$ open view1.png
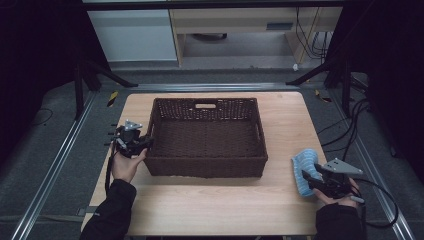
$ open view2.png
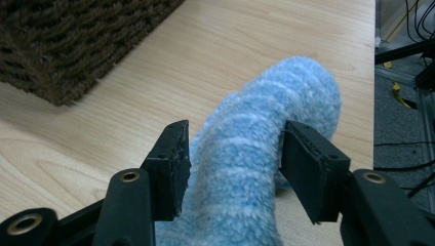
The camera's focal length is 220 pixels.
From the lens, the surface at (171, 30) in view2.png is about 25.9 centimetres away.
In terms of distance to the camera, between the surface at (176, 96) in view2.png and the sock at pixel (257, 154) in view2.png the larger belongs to the surface at (176, 96) in view2.png.
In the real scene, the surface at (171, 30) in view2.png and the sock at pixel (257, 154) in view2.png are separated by 22.4 centimetres, point to point.
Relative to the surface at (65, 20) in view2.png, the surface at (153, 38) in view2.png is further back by 8.8 centimetres.
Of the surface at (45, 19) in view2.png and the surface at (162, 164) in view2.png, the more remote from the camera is the surface at (45, 19) in view2.png.
